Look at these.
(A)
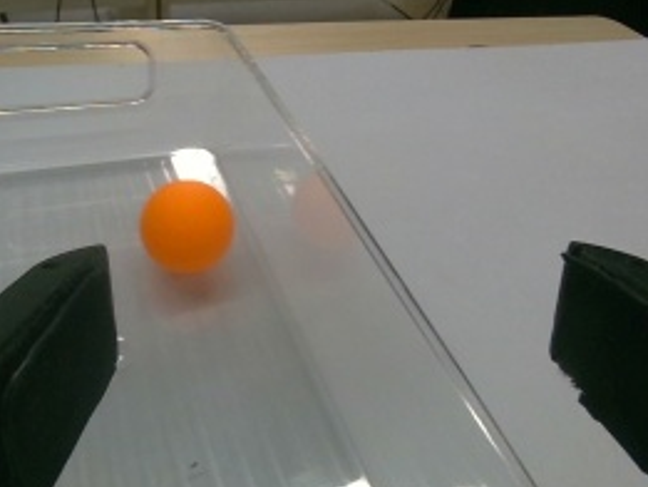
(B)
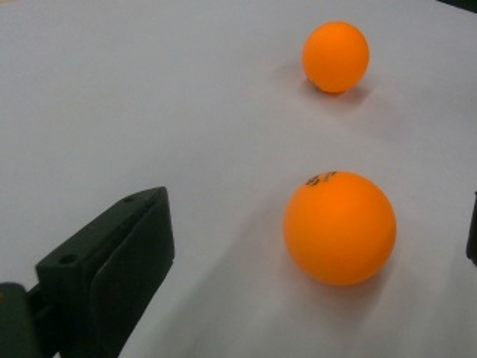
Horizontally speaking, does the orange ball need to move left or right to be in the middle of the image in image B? left
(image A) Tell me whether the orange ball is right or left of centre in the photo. left
